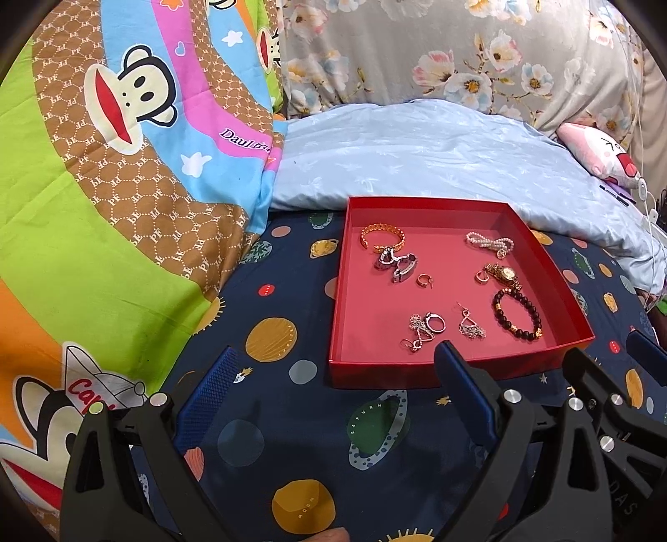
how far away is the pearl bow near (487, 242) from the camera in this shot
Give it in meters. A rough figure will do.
0.29 meters.
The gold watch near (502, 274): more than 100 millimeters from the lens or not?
Yes.
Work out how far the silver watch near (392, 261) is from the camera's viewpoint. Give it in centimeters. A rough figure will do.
28 centimeters.
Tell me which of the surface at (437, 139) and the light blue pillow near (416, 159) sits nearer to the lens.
The light blue pillow near (416, 159).
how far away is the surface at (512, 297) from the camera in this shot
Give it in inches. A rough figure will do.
9 inches.
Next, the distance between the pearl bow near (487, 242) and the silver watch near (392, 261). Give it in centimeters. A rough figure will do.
14 centimeters.
